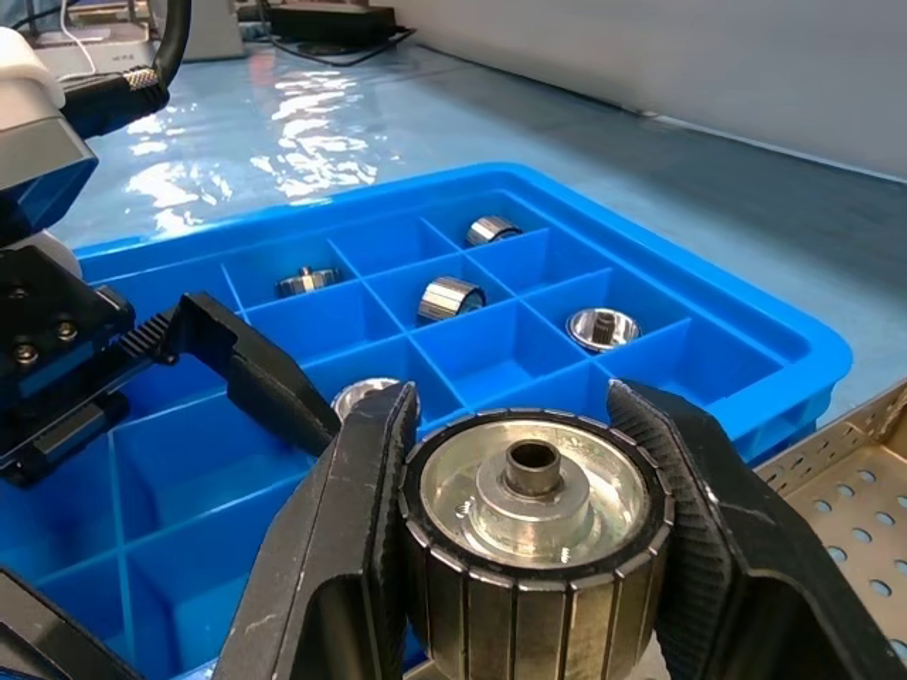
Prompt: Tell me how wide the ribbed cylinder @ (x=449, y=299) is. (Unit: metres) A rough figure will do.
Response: 0.03 metres

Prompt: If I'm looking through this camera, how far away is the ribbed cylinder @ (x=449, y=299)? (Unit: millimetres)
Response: 247 millimetres

